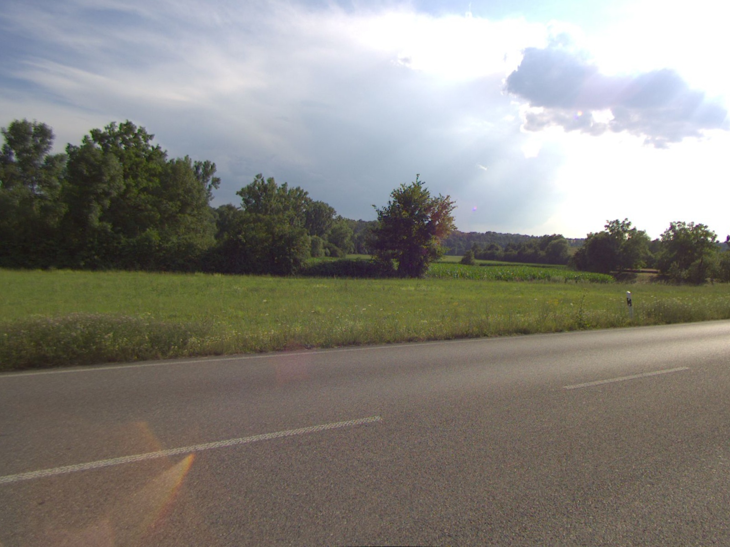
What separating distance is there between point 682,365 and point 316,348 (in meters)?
6.21

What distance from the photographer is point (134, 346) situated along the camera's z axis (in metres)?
7.48

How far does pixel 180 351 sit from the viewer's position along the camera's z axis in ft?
25.8

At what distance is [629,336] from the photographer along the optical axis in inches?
409

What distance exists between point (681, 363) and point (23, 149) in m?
48.5

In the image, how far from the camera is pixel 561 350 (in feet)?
28.2

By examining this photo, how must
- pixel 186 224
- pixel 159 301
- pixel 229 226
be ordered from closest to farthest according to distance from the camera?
pixel 159 301, pixel 229 226, pixel 186 224

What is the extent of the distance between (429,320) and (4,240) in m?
8.65

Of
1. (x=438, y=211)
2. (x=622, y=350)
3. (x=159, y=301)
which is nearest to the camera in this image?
(x=622, y=350)

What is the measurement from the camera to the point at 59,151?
41.1m

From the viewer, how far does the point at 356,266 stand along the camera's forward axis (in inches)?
1602

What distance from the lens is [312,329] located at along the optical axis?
937 centimetres

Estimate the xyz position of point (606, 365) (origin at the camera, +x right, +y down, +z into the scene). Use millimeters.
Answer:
(3916, 1430, 7031)

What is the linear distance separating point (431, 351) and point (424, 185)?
38999mm

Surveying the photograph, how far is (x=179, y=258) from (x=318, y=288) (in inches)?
855

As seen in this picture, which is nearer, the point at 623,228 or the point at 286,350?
the point at 286,350

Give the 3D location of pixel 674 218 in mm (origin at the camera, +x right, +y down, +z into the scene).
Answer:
(50638, -8639, 70546)

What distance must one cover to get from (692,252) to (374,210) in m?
54.5

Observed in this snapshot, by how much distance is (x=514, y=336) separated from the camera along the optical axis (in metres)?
10.1

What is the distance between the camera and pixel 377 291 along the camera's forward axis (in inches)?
766

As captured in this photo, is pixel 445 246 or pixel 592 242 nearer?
pixel 445 246

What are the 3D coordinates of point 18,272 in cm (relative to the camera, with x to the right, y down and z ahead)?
(-325, -1, 445)
